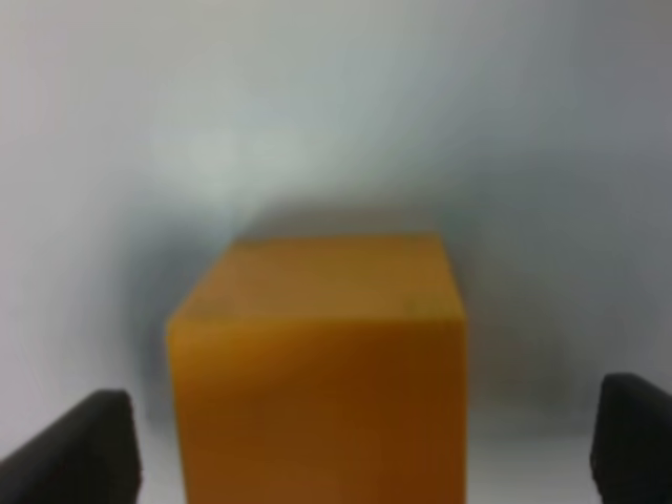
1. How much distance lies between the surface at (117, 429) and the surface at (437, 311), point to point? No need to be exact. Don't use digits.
Six centimetres.
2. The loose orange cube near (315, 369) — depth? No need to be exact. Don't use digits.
Nine centimetres.
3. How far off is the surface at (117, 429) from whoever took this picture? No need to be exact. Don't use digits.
Eleven centimetres.
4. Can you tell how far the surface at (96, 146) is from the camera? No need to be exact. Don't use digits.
Twelve centimetres.
